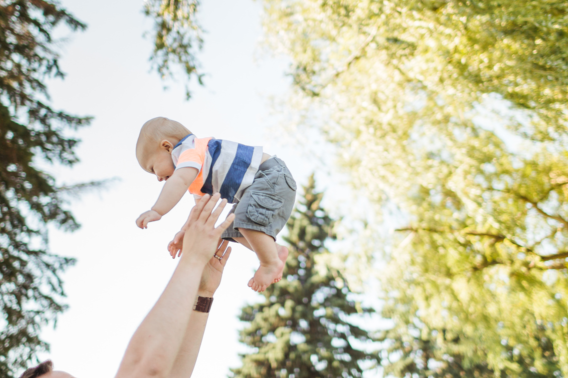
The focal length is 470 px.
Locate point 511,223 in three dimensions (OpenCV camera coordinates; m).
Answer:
(3.46, 0.52, 7.27)

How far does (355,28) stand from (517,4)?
2.91 meters

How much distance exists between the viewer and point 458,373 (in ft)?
60.8

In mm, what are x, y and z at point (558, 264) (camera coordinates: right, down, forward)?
(4263, 1169, 7482)

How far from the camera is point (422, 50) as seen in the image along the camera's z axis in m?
7.35

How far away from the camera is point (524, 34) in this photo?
5.20 m

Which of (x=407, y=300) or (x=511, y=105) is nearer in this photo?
(x=511, y=105)

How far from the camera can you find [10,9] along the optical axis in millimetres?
6780

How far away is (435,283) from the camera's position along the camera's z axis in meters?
8.03

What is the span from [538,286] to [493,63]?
3.71 meters

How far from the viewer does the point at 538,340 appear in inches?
334

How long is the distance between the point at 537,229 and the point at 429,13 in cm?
377

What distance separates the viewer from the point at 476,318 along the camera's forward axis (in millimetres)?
7904

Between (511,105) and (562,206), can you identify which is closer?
(511,105)

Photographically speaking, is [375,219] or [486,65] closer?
[486,65]

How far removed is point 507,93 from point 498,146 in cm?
188

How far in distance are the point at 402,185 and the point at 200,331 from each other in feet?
22.0

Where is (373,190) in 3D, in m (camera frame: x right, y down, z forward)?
(1.59, 0.02, 8.48)

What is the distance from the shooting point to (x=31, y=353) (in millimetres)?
7035

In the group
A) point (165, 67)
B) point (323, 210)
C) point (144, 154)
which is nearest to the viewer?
point (144, 154)

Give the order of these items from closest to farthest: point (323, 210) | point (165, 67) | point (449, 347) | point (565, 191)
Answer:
1. point (165, 67)
2. point (565, 191)
3. point (449, 347)
4. point (323, 210)

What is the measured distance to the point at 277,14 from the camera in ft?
28.1

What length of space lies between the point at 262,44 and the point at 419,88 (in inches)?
123
